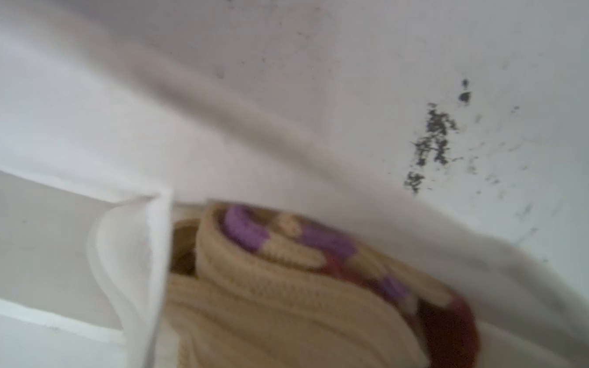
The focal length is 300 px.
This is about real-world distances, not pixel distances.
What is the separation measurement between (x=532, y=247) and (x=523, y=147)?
6.4cm

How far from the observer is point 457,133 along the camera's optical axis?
0.18 metres

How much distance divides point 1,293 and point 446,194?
218 millimetres

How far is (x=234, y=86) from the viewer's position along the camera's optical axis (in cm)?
12.9

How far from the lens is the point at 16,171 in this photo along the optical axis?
0.10 m

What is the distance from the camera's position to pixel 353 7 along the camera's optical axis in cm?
15.0

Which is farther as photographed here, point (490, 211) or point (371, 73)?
point (490, 211)

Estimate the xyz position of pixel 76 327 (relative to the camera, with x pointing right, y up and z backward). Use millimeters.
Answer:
(-89, -55, -108)

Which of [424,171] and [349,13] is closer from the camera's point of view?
[349,13]

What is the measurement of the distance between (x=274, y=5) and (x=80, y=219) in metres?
0.12

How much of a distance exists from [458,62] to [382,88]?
0.170 feet

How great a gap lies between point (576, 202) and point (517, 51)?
11.2 cm

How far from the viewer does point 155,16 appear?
0.11 m

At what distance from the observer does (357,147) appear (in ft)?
0.52

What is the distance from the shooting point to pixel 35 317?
10.2cm

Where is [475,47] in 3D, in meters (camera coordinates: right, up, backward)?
(0.099, 0.071, -0.183)

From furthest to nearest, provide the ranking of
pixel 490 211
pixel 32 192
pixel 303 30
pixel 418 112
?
pixel 490 211 → pixel 418 112 → pixel 303 30 → pixel 32 192

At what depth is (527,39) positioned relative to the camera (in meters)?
0.20

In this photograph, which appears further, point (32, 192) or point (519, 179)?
point (519, 179)

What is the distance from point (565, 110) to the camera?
0.715 feet

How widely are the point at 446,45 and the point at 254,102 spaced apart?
0.11 meters

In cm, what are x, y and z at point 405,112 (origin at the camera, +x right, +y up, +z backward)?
(5.7, 3.5, -16.7)

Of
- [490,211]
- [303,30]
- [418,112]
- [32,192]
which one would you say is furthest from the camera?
[490,211]
